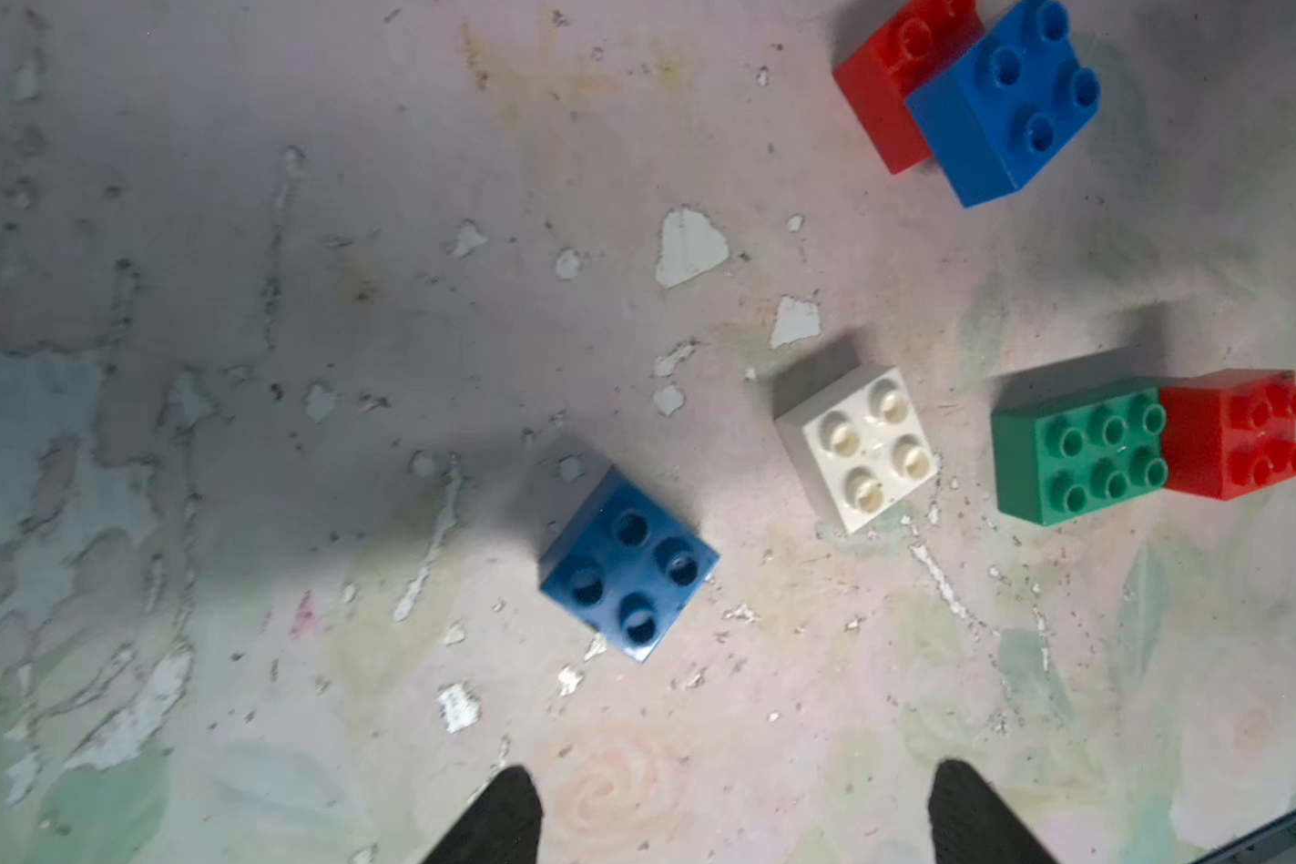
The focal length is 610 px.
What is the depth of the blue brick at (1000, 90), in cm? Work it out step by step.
Physical span ≈ 3.0 cm
Edge pixels: (966, 51), (1055, 154)
Span in the image = √((1055 − 966)² + (154 − 51)²) = 136 px
Distance from the camera = focal length × physical span ÷ span in the image = 610 × 3.0 ÷ 136 = 13.5 cm
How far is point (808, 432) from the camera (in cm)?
15.8
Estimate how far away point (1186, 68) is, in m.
0.203
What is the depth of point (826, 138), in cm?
16.7
